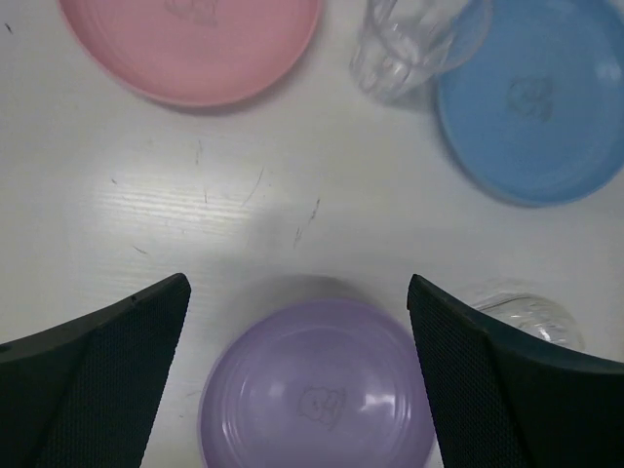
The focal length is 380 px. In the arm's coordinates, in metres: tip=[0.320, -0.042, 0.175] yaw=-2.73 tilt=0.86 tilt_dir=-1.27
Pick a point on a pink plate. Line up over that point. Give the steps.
Pink plate: pixel (189, 44)
Where the gripper would land: (277, 252)
Offset right in the picture ≈ -0.072 m
Offset up in the picture ≈ 0.167 m
Picture right, in the arm's axes = (cos(yaw), sin(yaw)) = (cos(-2.73), sin(-2.73)) = (-0.916, -0.400)
Picture up, in the arm's axes = (-sin(yaw), cos(yaw)) = (0.400, -0.916)
Move = offset right · picture right + offset up · picture up = -0.072 · (-0.916, -0.400) + 0.167 · (0.400, -0.916) = (0.133, -0.124) m
Target = tip + move = (0.320, -0.042) + (0.133, -0.124) = (0.453, -0.166) m
Distance to move = √(0.133² + (-0.124)²) = 0.182 m
Lined up before the move (within 0.02 m)? 0.182 ≥ 0.02, so no
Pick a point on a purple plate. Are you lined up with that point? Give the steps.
Purple plate: pixel (318, 390)
Where the gripper would land: (277, 252)
Offset right in the picture ≈ 0.035 m
Offset up in the picture ≈ -0.117 m
Picture right, in the arm's axes = (cos(yaw), sin(yaw)) = (cos(-2.73), sin(-2.73)) = (-0.916, -0.400)
Picture up, in the arm's axes = (-sin(yaw), cos(yaw)) = (0.400, -0.916)
Move = offset right · picture right + offset up · picture up = 0.035 · (-0.916, -0.400) + (-0.117) · (0.400, -0.916) = (-0.079, 0.093) m
Target = tip + move = (0.320, -0.042) + (-0.079, 0.093) = (0.241, 0.051) m
Distance to move = √((-0.079)² + 0.093²) = 0.122 m
Lined up (within 0.02 m)? 0.122 ≥ 0.02, so no
